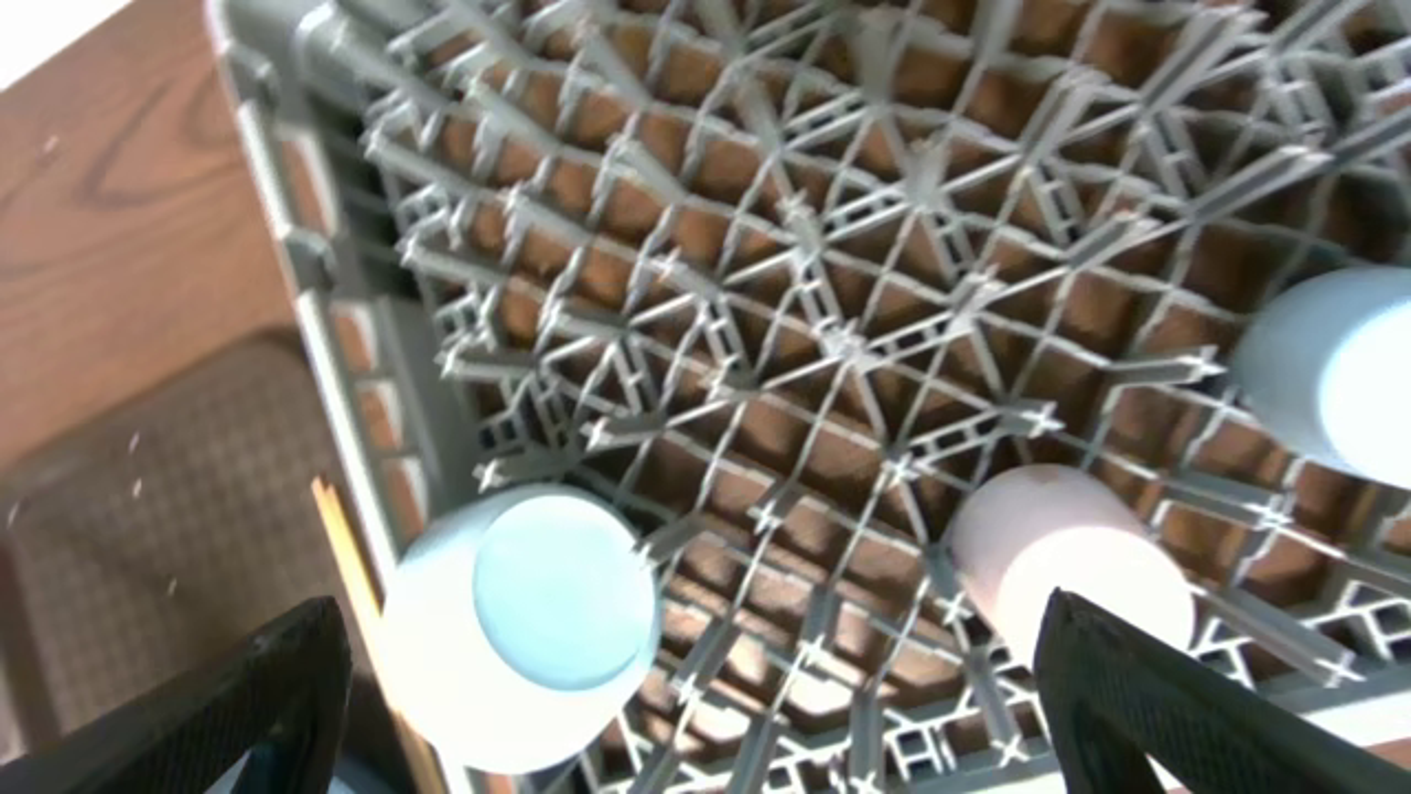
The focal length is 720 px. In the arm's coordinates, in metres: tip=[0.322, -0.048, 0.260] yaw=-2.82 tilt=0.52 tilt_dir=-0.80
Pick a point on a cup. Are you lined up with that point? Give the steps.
Cup: at (521, 614)
Going straight down, the gripper lands at: (830, 482)
Offset right in the picture: about -0.111 m
Offset up in the picture: about -0.044 m
Picture right, in the arm's axes = (cos(yaw), sin(yaw)) = (cos(-2.82), sin(-2.82)) = (-0.949, -0.316)
Picture up, in the arm's axes = (-sin(yaw), cos(yaw)) = (0.316, -0.949)
Move = offset right * picture right + offset up * picture up = -0.111 * (-0.949, -0.316) + (-0.044) * (0.316, -0.949) = (0.091, 0.077) m
Target = tip + move = (0.322, -0.048) + (0.091, 0.077) = (0.413, 0.029) m
Length of the move = sqrt(0.091^2 + 0.077^2) = 0.119 m
Lined up (within 0.02 m)? 0.119 >= 0.02, so no
